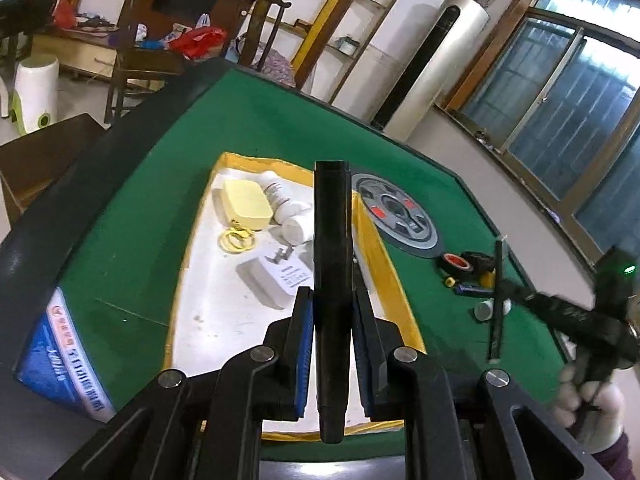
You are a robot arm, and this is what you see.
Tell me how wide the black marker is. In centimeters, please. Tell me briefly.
Best guess: 1.4 cm.
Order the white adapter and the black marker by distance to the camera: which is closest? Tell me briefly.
The black marker is closer.
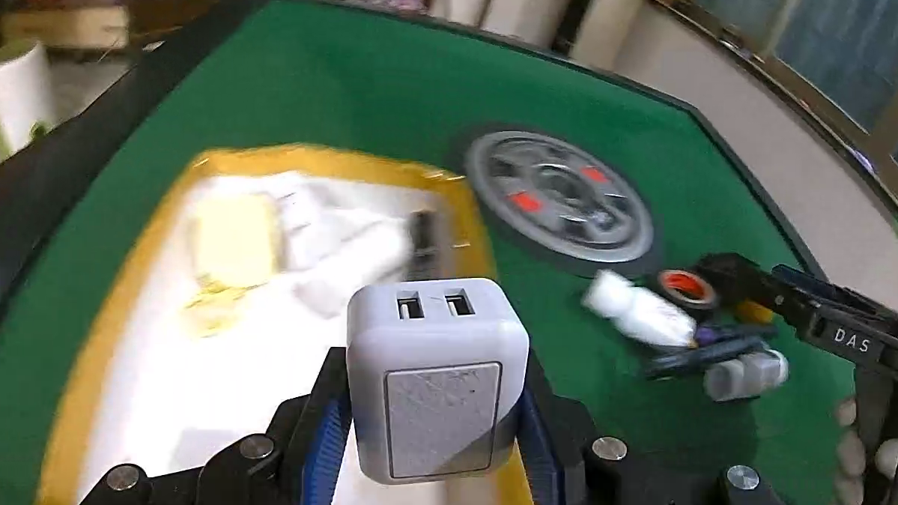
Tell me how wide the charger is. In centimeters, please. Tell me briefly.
Best guess: 3.8 cm.
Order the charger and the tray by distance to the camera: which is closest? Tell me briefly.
The charger is closer.
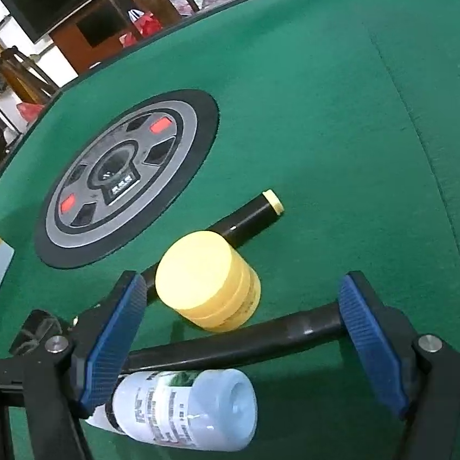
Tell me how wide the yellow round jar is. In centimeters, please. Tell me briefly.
Best guess: 4.9 cm.
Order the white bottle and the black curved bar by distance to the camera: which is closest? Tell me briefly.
The white bottle is closer.
